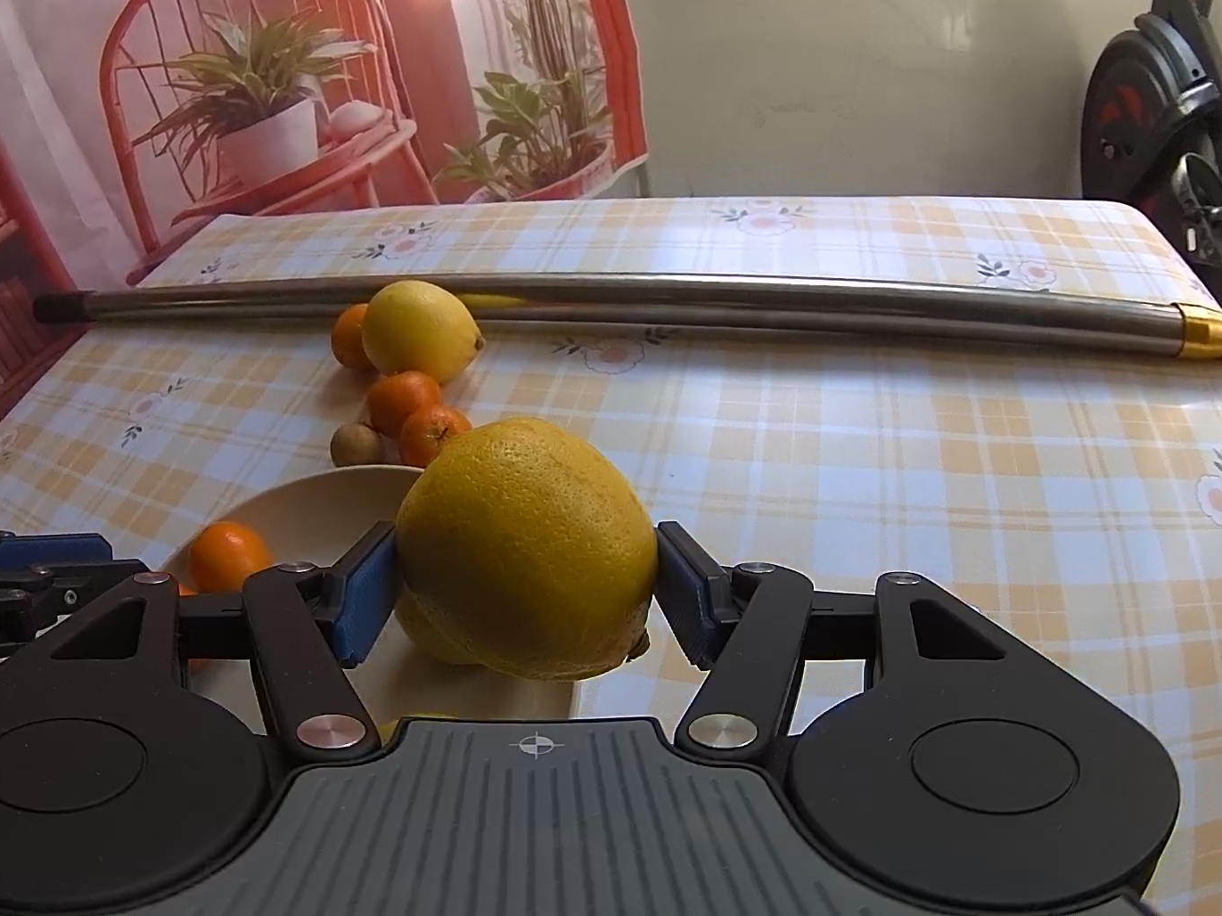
Edge to edge, the large yellow dimpled citrus fruit spans 5 cm.
